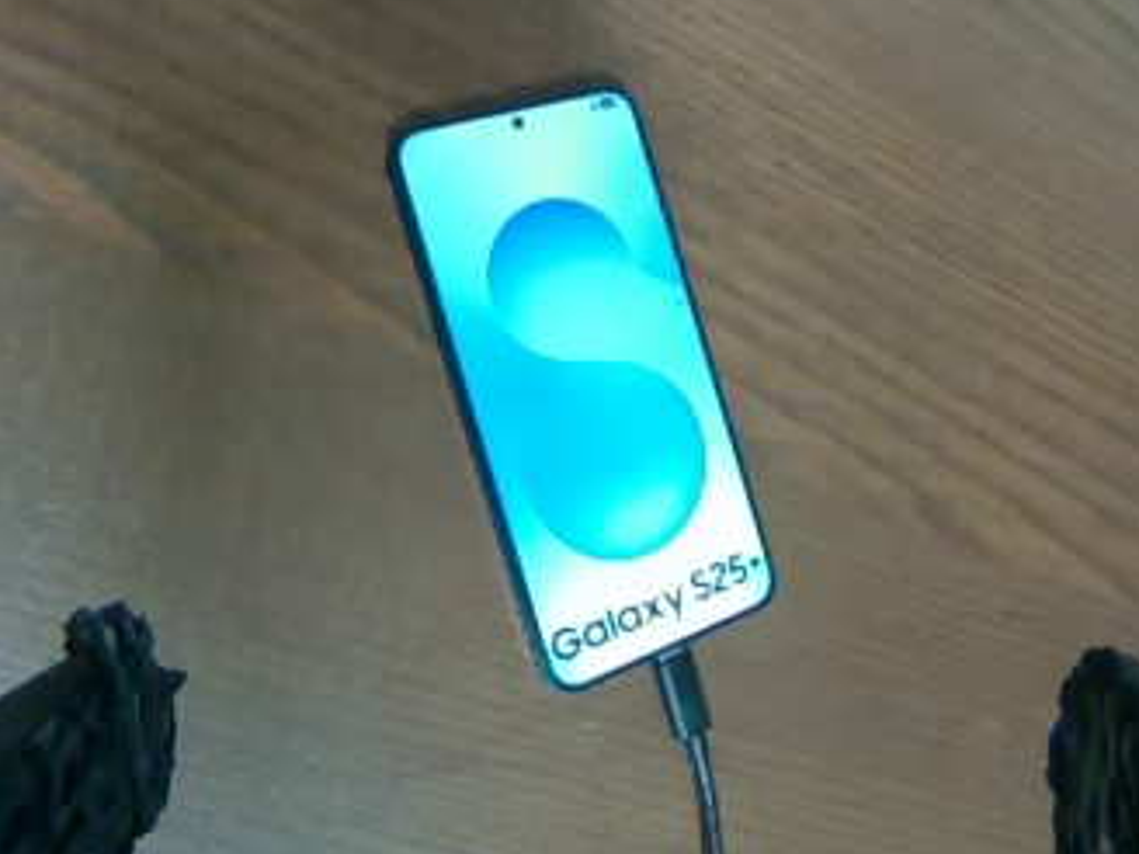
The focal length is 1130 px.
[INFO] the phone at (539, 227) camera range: 12.2 in
